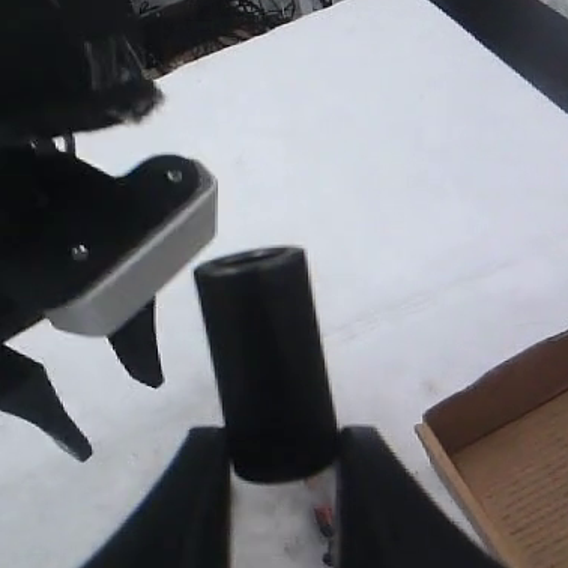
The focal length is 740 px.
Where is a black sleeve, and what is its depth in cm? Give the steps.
Location: (266, 361)
Edge pixels: (247, 250), (290, 481)
Span in pixels = √((290 − 247)² + (481 − 250)²) = 235 px
True span ≈ 3.6 cm
Distance from the camera = focal length × true span / span in pixels = 740 × 3.6 / 235 = 11.3 cm
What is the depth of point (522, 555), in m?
0.340
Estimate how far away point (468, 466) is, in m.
0.376
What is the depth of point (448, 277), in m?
0.468
